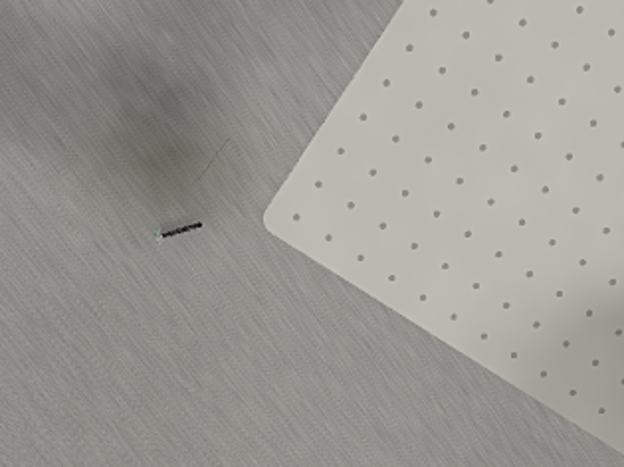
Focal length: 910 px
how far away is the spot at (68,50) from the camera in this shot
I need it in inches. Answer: 15.8 in.
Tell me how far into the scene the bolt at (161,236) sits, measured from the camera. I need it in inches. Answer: 16.4 in.
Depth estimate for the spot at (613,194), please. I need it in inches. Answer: 17.8 in.
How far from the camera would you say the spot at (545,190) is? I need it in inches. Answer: 17.6 in.
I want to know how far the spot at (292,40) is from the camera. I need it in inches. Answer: 16.4 in.
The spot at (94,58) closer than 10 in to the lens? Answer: Nope.
